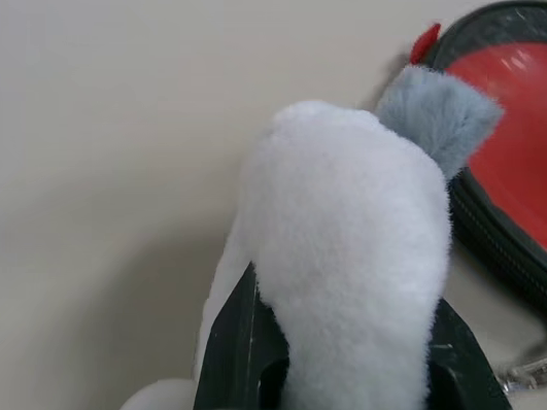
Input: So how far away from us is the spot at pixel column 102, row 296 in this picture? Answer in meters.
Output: About 0.123 meters from the camera.
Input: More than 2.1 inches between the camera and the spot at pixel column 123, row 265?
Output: yep
